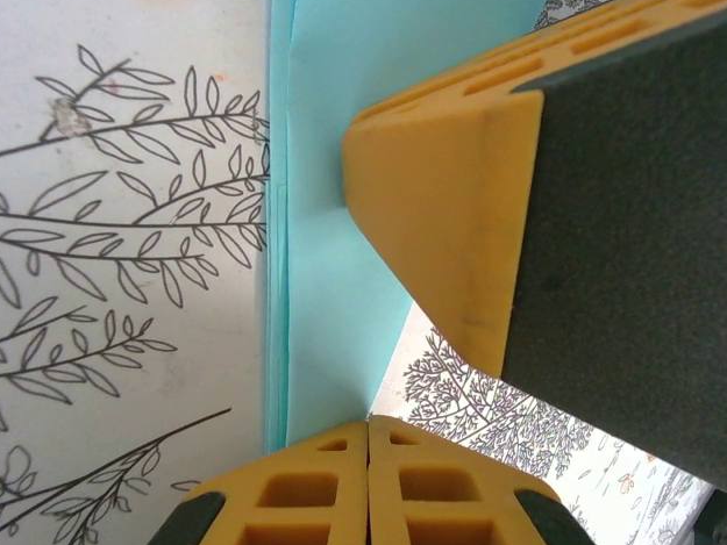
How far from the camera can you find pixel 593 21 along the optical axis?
61 millimetres

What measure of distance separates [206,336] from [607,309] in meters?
0.057

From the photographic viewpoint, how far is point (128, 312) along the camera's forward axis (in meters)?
0.065

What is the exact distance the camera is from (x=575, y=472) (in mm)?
167

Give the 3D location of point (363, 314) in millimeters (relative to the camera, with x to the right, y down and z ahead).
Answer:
(0, 8, 91)

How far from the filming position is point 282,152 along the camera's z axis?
0.074 meters

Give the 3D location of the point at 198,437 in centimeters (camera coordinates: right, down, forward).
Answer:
(-2.7, 2.7, 7.5)

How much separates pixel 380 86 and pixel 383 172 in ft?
0.076

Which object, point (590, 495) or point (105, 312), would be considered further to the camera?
point (590, 495)

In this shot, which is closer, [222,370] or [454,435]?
[222,370]

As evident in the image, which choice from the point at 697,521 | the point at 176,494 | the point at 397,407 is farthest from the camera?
the point at 697,521

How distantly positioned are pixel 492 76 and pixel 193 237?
1.89 inches

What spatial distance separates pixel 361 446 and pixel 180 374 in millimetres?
32

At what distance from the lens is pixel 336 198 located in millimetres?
82

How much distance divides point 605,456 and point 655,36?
0.182 meters

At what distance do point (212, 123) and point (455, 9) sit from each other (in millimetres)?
52

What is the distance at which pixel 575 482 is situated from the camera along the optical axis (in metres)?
0.169

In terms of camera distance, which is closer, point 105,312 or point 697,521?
point 105,312

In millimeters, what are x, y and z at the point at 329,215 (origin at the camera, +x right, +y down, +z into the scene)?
(-6, -10, 82)

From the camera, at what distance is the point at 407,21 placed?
0.080m

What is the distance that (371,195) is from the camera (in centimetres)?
7.1

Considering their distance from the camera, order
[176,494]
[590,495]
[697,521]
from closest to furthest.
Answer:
[176,494] → [590,495] → [697,521]

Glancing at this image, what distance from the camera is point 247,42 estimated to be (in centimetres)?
6.7
